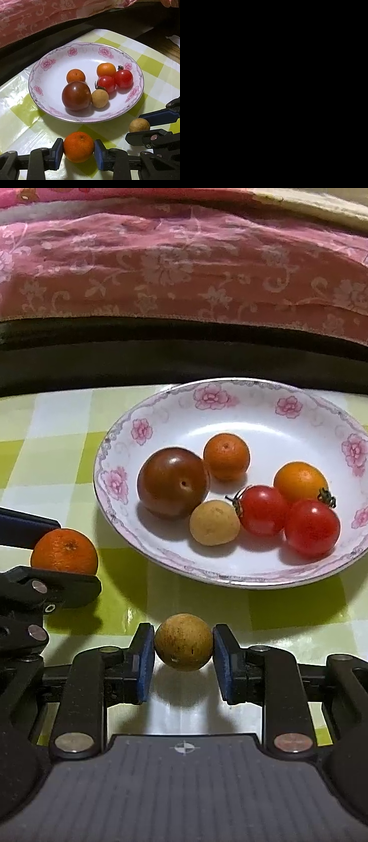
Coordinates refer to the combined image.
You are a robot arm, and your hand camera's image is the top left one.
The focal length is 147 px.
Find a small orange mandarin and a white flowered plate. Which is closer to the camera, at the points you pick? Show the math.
Small orange mandarin: at (78, 147), depth ≈ 13.8 cm
White flowered plate: at (42, 77), depth ≈ 24.4 cm
Compare the depths: 13.8 < 24.4
Answer: small orange mandarin
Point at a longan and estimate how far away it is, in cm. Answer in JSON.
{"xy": [139, 125], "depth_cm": 15.9}
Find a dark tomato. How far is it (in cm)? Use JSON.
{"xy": [77, 95], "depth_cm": 18.8}
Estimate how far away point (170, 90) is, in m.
0.238
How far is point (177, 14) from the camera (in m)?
0.864
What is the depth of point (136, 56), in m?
0.297
